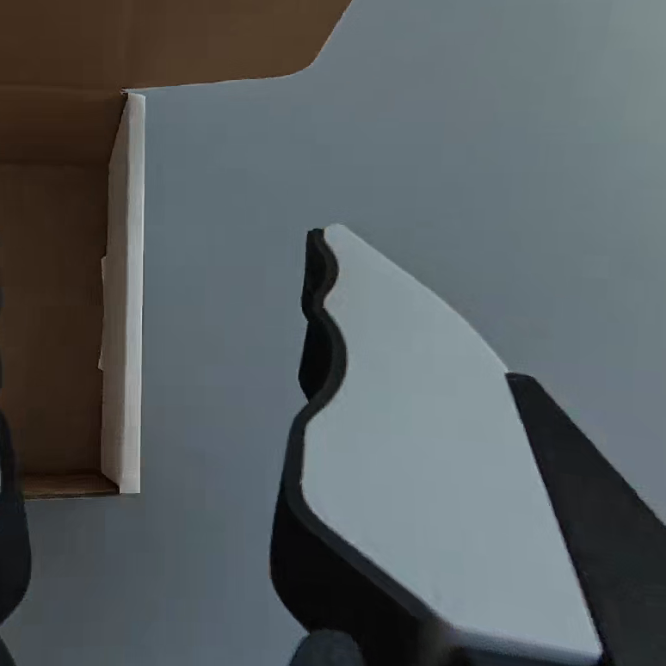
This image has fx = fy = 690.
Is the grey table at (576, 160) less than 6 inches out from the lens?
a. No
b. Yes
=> a
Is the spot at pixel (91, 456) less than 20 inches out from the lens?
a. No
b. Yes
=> b
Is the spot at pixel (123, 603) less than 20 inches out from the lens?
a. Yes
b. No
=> a
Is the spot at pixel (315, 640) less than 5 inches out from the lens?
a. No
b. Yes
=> b
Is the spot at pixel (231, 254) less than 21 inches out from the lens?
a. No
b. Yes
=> b
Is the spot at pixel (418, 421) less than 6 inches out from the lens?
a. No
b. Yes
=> b
